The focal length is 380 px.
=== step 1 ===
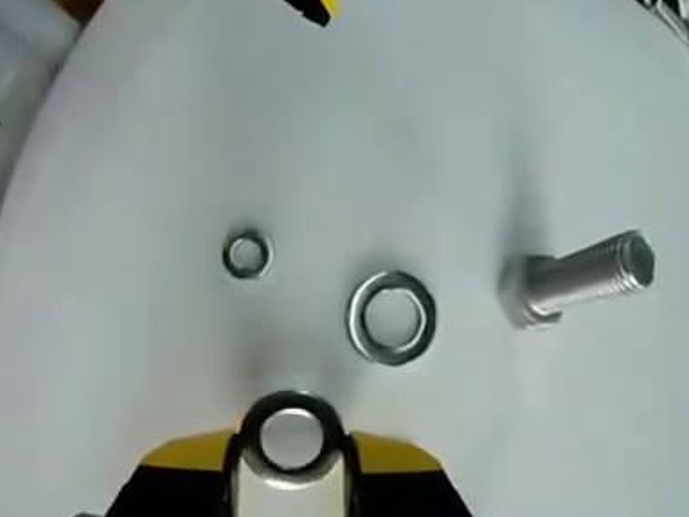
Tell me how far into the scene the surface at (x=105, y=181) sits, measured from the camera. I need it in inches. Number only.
5.4
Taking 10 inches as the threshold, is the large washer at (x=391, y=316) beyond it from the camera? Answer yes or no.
No
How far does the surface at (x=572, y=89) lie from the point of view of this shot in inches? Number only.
7.6
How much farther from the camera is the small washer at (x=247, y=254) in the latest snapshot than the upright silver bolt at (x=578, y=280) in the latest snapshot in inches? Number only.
1.0
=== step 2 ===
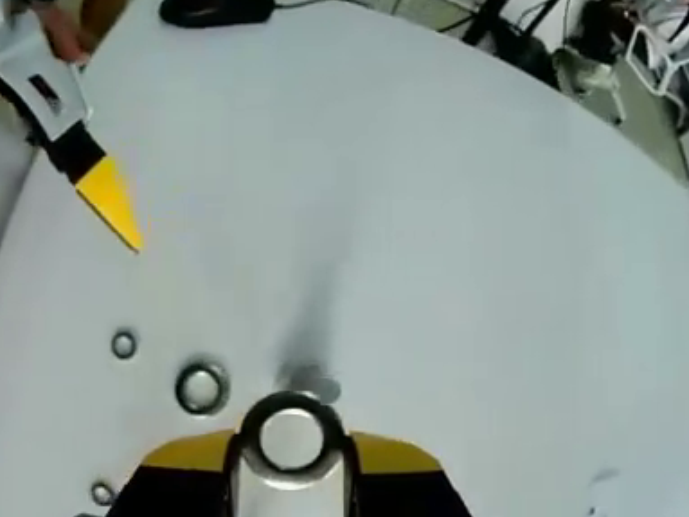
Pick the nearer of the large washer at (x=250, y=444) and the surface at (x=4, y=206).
large washer at (x=250, y=444)
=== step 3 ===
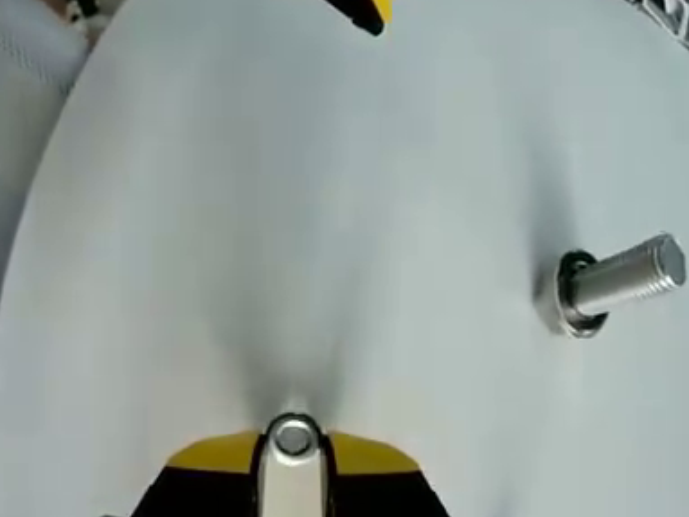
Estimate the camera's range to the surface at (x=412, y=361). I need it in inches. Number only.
5.4
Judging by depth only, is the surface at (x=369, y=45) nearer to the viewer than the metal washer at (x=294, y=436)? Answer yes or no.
No
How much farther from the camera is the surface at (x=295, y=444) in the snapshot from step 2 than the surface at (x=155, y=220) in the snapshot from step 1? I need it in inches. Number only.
3.5
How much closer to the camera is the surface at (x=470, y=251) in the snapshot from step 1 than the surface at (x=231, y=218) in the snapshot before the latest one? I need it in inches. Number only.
4.0
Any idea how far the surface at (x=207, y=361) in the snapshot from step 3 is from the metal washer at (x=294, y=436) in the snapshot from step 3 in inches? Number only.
1.6
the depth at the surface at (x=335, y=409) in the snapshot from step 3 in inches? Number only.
5.0
